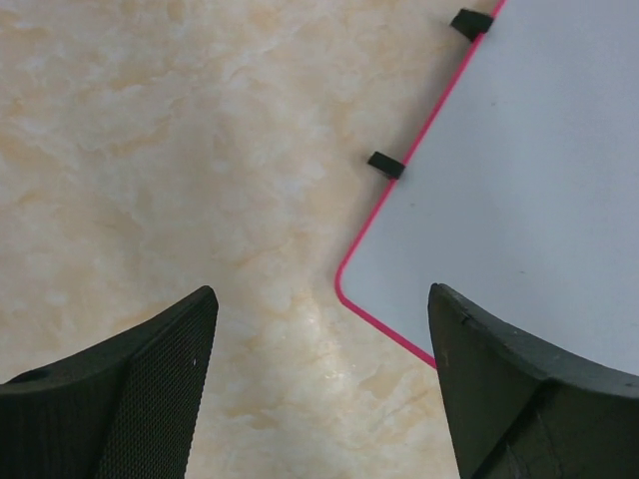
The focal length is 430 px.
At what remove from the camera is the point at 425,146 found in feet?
1.187

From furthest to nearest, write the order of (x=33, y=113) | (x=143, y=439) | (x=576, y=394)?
(x=33, y=113)
(x=143, y=439)
(x=576, y=394)

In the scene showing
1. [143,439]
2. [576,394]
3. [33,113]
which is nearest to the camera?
[576,394]

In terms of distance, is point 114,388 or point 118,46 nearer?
point 114,388

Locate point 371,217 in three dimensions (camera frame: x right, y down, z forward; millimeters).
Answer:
(44, -19, 366)

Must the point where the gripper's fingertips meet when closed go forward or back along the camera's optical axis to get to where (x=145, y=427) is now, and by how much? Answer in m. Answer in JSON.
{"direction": "back", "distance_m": 0.061}

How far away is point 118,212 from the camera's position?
36.1 centimetres

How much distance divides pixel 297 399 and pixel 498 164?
0.263 meters

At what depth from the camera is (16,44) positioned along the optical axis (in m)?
0.346

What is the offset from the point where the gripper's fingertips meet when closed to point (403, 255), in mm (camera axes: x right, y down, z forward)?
(66, -6, 193)

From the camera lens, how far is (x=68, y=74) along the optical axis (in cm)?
35.2

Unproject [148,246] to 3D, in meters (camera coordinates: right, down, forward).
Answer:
(-0.145, 0.006, 0.366)

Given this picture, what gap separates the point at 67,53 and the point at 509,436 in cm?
40.9

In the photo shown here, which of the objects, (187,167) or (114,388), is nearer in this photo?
(114,388)

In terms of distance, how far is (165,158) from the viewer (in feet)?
1.196

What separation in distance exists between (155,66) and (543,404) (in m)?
0.380

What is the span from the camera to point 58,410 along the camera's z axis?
60 mm

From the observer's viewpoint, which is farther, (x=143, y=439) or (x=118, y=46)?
(x=118, y=46)

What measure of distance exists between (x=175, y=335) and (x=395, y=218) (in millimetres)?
271

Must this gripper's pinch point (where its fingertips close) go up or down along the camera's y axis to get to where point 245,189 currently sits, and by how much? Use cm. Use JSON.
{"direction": "up", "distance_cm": 6.3}

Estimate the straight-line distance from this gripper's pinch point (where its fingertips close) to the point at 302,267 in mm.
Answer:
235

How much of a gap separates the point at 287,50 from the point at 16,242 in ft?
0.910

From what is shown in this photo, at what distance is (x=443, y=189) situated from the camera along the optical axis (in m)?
0.344

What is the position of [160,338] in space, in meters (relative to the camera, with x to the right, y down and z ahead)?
(-0.036, 0.022, 0.096)

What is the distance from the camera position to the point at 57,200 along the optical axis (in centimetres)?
35.5

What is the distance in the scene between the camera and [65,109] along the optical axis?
0.353 metres
